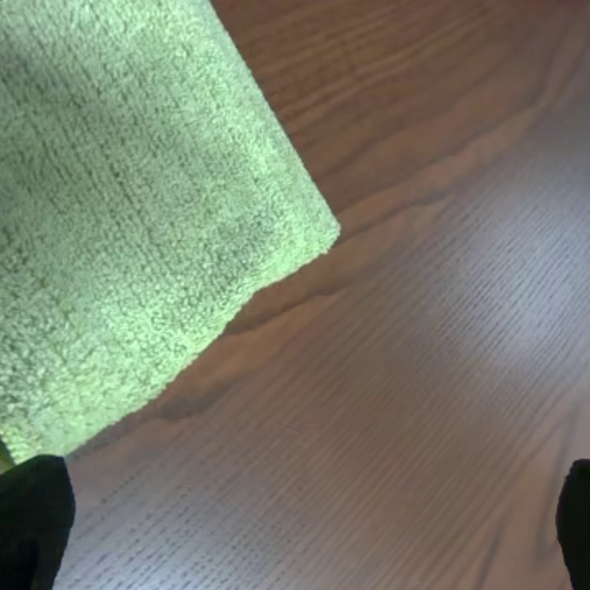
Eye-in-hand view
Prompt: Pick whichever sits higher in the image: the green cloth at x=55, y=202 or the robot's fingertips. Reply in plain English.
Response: In the image, the green cloth at x=55, y=202 appears higher than the robot's fingertips.

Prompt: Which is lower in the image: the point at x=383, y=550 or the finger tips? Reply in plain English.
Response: In the image, the point at x=383, y=550 appears lower than the finger tips.

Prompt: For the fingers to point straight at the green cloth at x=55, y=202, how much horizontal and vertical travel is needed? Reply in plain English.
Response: Shift it 0.076 m to the left and 0.027 m up.

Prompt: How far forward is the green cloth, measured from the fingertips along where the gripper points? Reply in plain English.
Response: 0.084 m.

